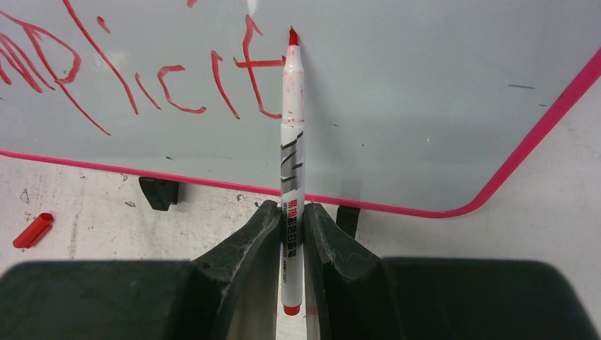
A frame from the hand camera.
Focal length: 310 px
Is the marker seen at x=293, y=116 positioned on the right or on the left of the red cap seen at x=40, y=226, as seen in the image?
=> right
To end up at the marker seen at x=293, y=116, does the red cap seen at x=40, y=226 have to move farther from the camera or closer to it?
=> closer
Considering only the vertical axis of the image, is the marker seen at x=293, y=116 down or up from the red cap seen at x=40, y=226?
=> up
